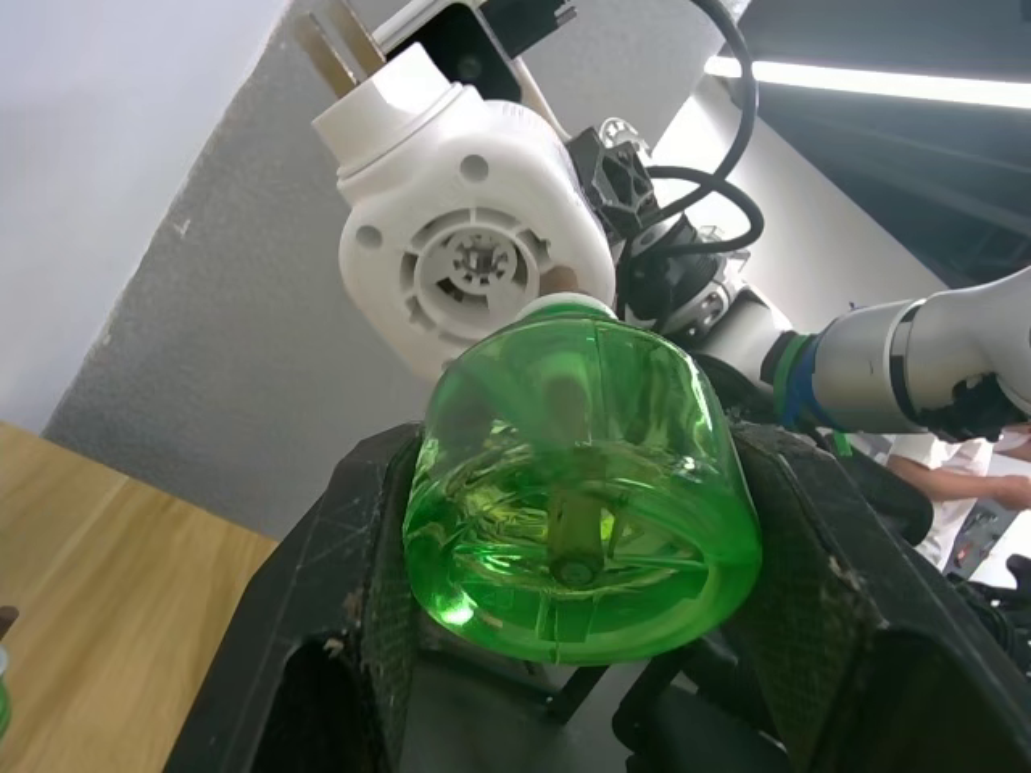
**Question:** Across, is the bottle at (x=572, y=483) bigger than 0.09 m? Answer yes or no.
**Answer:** No

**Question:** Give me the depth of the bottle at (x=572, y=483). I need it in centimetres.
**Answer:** Around 7 cm.

